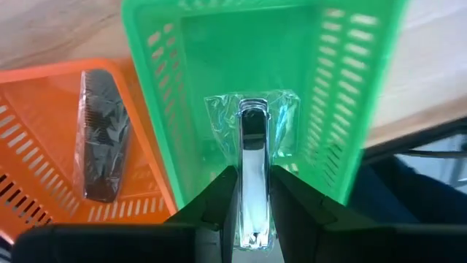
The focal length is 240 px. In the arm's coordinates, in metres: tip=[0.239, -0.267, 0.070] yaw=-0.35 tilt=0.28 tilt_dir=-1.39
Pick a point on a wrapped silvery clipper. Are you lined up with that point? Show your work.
Wrapped silvery clipper: pixel (252, 153)
Where the gripper would land: (256, 175)
Offset right in the image: about -0.003 m
Offset up in the image: about 0.013 m
Image right, in the arm's axes = (cos(yaw), sin(yaw)) = (cos(-0.35), sin(-0.35)) = (0.939, -0.343)
Image up, in the arm's axes = (-sin(yaw), cos(yaw)) = (0.343, 0.939)
Move = offset right * image right + offset up * image up = -0.003 * (0.939, -0.343) + 0.013 * (0.343, 0.939) = (0.002, 0.013) m
Target = tip + move = (0.239, -0.267) + (0.002, 0.013) = (0.241, -0.254) m
Distance to move = sqrt(0.002^2 + 0.013^2) = 0.013 m
Lined up (within 0.02 m)? 0.013 < 0.02, so yes
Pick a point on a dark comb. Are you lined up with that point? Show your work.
Dark comb: pixel (98, 135)
Where the gripper would land: (256, 175)
Offset right in the image: about -0.100 m
Offset up in the image: about -0.020 m, ignoring height (the point only appears above the landing spot because of the viewpoint)
Image right, in the arm's axes = (cos(yaw), sin(yaw)) = (cos(-0.35), sin(-0.35)) = (0.939, -0.343)
Image up, in the arm's axes = (-sin(yaw), cos(yaw)) = (0.343, 0.939)
Move = offset right * image right + offset up * image up = -0.100 * (0.939, -0.343) + (-0.020) * (0.343, 0.939) = (-0.101, 0.016) m
Target = tip + move = (0.239, -0.267) + (-0.101, 0.016) = (0.138, -0.251) m
Distance to move = sqrt((-0.101)^2 + 0.016^2) = 0.102 m
Lined up (within 0.02 m)? 0.102 >= 0.02, so no
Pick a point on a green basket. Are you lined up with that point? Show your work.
Green basket: pixel (332, 109)
Where the gripper would land: (256, 175)
Offset right in the image: about 0.059 m
Offset up in the image: about 0.005 m
Image right, in the arm's axes = (cos(yaw), sin(yaw)) = (cos(-0.35), sin(-0.35)) = (0.939, -0.343)
Image up, in the arm's axes = (-sin(yaw), cos(yaw)) = (0.343, 0.939)
Move = offset right * image right + offset up * image up = 0.059 * (0.939, -0.343) + 0.005 * (0.343, 0.939) = (0.057, -0.016) m
Target = tip + move = (0.239, -0.267) + (0.057, -0.016) = (0.296, -0.283) m
Distance to move = sqrt(0.057^2 + (-0.016)^2) = 0.059 m
Lined up (within 0.02 m)? 0.059 >= 0.02, so no
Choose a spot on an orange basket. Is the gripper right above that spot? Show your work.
Orange basket: pixel (44, 95)
Where the gripper would land: (256, 175)
Offset right in the image: about -0.127 m
Offset up in the image: about 0.013 m
Image right, in the arm's axes = (cos(yaw), sin(yaw)) = (cos(-0.35), sin(-0.35)) = (0.939, -0.343)
Image up, in the arm's axes = (-sin(yaw), cos(yaw)) = (0.343, 0.939)
Move = offset right * image right + offset up * image up = -0.127 * (0.939, -0.343) + 0.013 * (0.343, 0.939) = (-0.115, 0.056) m
Target = tip + move = (0.239, -0.267) + (-0.115, 0.056) = (0.124, -0.211) m
Distance to move = sqrt((-0.115)^2 + 0.056^2) = 0.128 m
Lined up (within 0.02 m)? 0.128 >= 0.02, so no
